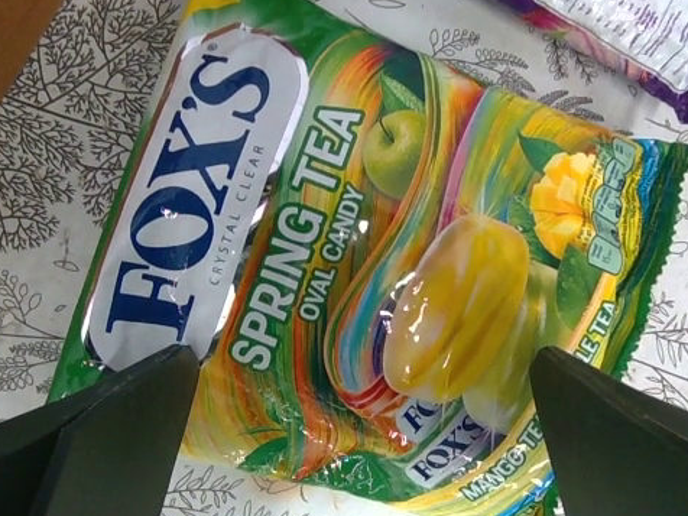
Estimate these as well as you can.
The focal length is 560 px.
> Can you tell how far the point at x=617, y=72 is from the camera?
approximately 187 mm
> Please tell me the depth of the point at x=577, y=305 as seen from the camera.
approximately 150 mm
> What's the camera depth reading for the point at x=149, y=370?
approximately 125 mm
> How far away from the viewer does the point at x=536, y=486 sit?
approximately 149 mm
